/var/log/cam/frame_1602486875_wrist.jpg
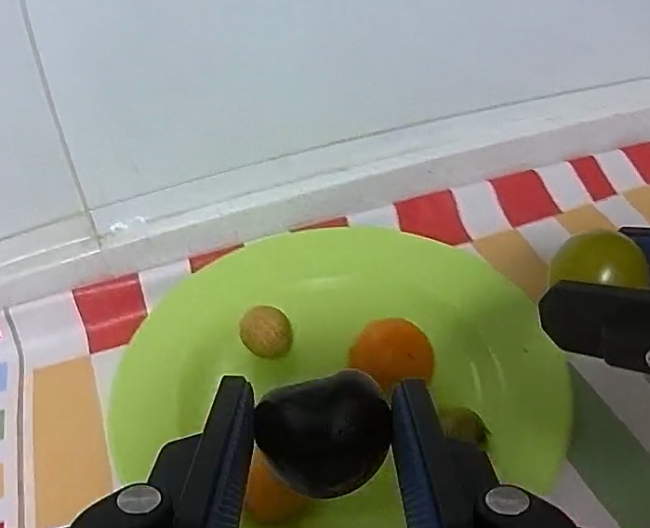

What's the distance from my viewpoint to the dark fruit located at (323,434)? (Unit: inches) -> 4.5
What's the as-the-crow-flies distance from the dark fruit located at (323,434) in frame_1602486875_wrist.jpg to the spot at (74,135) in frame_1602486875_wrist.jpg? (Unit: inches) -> 9.4
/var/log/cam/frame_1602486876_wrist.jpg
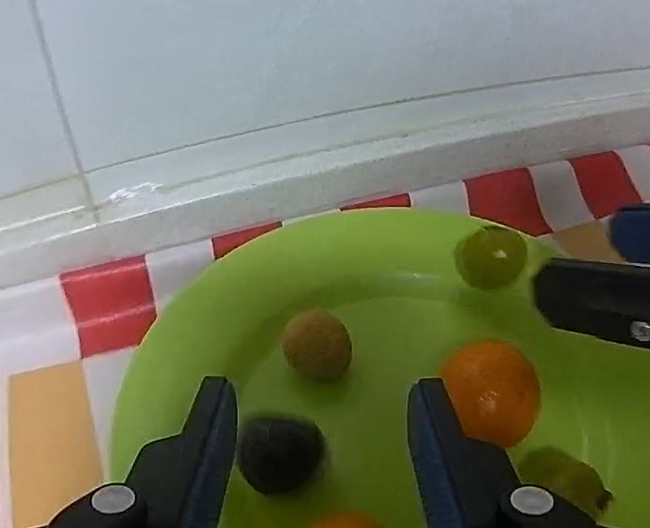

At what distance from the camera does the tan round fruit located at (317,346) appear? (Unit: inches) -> 8.5
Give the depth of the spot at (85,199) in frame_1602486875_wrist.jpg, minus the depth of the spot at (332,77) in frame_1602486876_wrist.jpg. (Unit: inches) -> 2.3
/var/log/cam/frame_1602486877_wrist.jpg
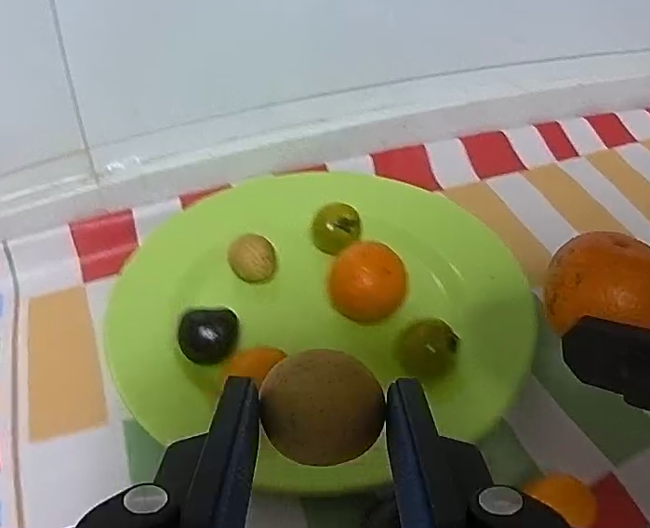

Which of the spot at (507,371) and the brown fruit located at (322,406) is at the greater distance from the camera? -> spot at (507,371)
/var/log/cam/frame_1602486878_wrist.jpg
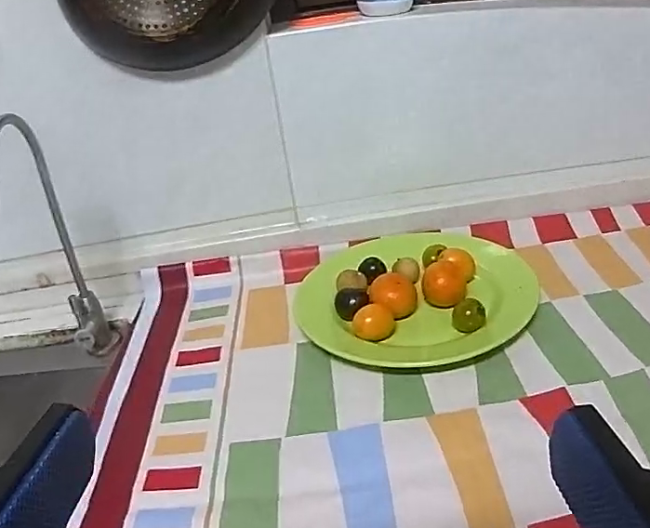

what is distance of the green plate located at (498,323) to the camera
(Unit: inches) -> 17.8
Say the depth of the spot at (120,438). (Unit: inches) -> 16.1
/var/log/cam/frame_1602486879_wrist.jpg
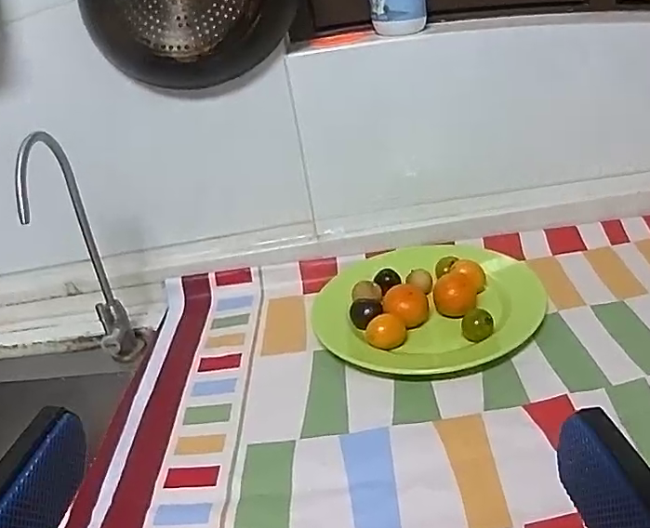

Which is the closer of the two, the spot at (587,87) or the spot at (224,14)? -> spot at (224,14)
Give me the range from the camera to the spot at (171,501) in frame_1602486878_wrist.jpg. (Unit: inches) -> 13.6
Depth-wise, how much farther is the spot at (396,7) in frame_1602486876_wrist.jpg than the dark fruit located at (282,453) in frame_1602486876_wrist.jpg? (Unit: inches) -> 2.1
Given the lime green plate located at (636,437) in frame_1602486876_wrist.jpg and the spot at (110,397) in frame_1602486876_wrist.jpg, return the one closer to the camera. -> lime green plate located at (636,437) in frame_1602486876_wrist.jpg
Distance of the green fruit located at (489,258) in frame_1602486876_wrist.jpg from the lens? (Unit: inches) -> 9.2
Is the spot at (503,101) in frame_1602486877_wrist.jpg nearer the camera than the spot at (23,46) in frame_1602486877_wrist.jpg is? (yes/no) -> no
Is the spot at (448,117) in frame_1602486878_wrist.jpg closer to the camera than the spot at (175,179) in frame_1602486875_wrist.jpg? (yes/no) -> no
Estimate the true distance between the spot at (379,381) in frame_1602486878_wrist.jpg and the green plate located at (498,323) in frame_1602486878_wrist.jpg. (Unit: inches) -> 4.4
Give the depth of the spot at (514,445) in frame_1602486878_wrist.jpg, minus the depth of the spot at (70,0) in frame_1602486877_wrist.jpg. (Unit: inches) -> 3.2
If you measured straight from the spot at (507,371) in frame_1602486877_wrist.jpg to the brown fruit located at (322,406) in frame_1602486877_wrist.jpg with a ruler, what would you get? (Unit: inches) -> 6.4
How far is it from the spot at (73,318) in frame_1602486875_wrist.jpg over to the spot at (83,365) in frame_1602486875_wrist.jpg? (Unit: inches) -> 1.2
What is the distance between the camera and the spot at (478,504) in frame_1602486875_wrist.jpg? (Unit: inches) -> 3.2
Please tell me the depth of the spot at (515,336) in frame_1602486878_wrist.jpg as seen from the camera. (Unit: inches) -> 17.8
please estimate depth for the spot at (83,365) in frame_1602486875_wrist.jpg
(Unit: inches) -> 12.0
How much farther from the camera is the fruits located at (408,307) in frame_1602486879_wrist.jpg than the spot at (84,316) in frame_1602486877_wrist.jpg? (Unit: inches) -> 7.7
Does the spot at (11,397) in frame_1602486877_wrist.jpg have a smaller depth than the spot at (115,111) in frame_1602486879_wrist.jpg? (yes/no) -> yes
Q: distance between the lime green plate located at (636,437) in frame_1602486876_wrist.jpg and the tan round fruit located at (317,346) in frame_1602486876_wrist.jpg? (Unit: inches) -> 5.1
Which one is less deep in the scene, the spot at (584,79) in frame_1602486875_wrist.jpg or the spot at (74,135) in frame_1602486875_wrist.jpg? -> spot at (74,135) in frame_1602486875_wrist.jpg
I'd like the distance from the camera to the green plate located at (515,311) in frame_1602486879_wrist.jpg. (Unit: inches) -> 19.6
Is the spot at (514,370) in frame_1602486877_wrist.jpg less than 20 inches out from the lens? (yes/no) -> yes
